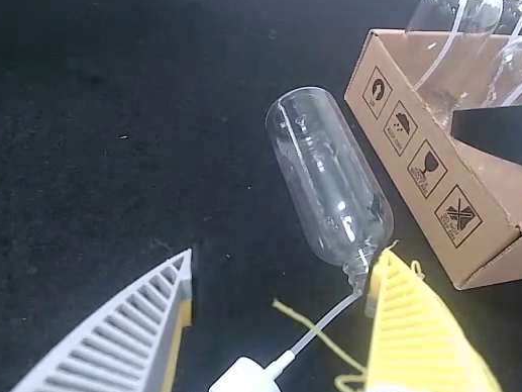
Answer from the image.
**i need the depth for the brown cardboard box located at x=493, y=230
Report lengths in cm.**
around 20.5 centimetres

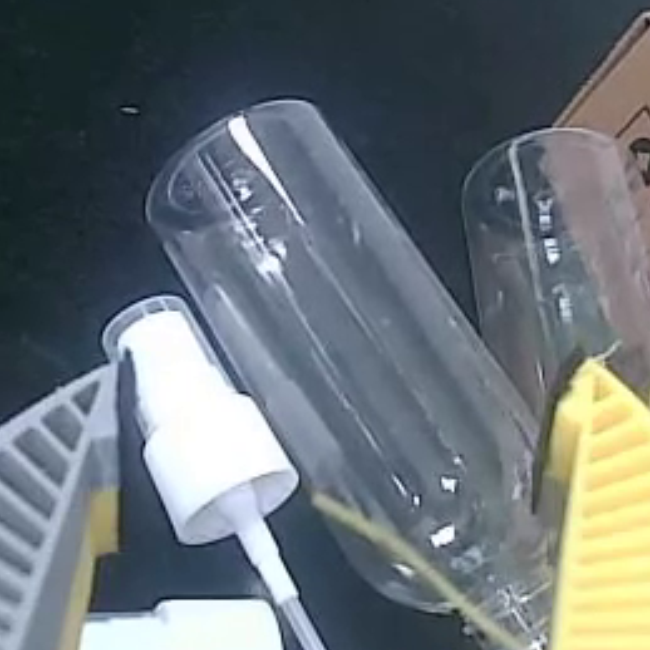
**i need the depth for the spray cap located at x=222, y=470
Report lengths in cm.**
around 18.6 centimetres

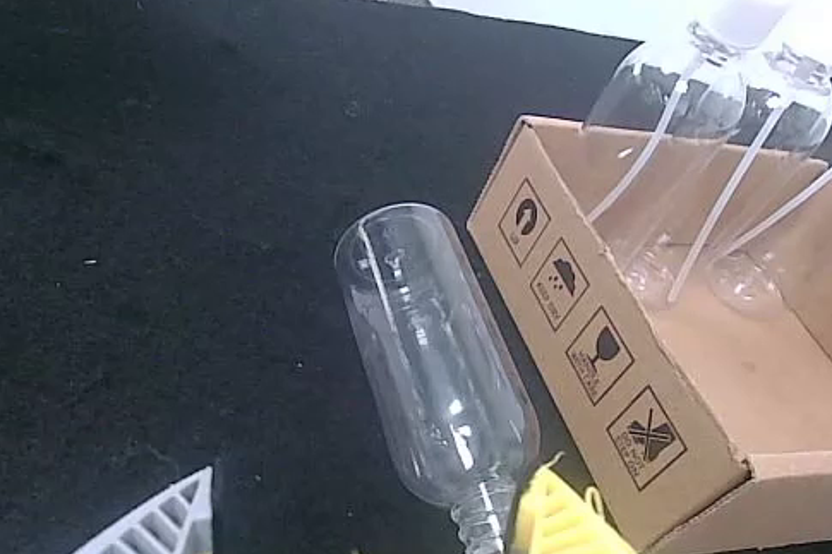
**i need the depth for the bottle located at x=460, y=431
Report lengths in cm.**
around 21.2 centimetres

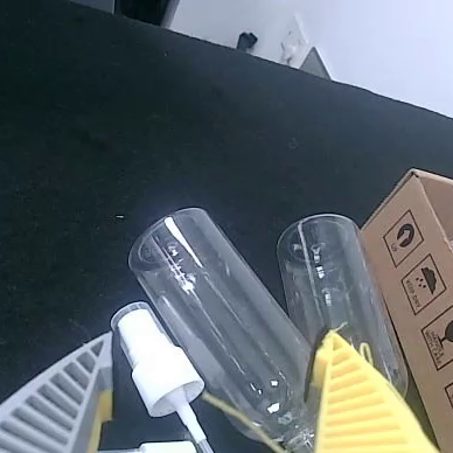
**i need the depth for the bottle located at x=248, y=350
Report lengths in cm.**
around 19.4 centimetres

